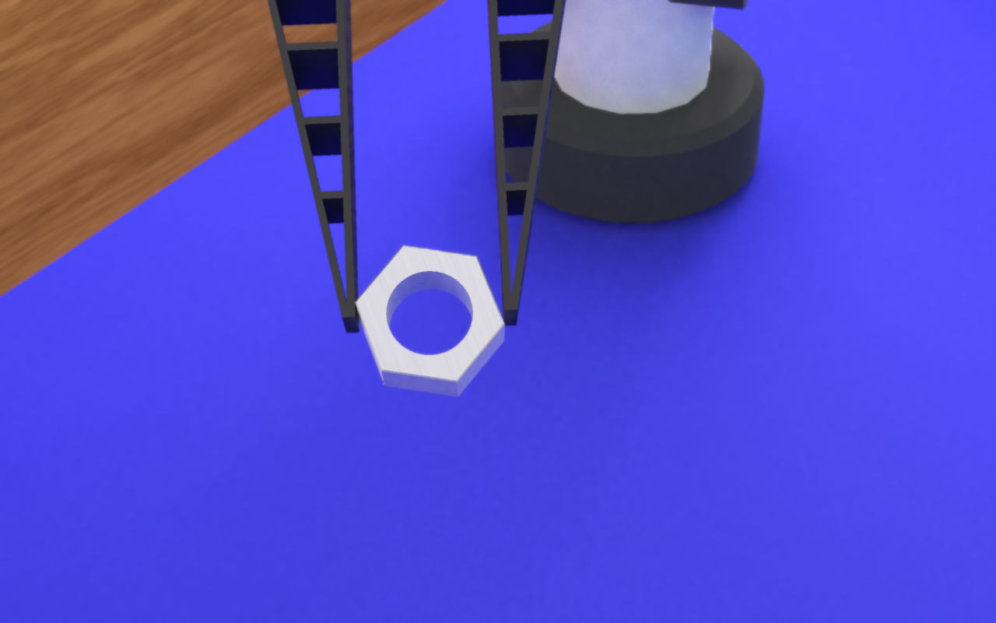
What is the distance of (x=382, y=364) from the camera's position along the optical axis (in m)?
0.403

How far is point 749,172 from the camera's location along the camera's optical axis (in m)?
0.731

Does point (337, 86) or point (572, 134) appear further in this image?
point (572, 134)

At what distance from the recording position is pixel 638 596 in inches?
22.94

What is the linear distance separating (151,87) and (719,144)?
0.551 meters

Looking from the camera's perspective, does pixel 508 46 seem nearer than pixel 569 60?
Yes

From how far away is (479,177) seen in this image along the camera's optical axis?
2.425ft

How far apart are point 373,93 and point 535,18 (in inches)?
3.23

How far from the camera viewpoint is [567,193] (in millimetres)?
712

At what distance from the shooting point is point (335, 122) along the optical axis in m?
0.413

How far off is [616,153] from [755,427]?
0.113m

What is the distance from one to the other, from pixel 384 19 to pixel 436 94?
1.873 feet

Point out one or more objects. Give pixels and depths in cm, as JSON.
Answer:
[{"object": "nut", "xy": [419, 276], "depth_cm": 41.1}]

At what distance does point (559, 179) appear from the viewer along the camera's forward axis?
2.330ft

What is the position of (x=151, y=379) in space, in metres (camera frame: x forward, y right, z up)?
(0.654, -0.109, -0.021)

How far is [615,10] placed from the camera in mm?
684

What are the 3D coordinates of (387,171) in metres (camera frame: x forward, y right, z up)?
(0.742, -0.039, 0.050)

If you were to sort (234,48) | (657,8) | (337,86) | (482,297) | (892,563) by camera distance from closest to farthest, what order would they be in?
(482,297) < (337,86) < (892,563) < (657,8) < (234,48)
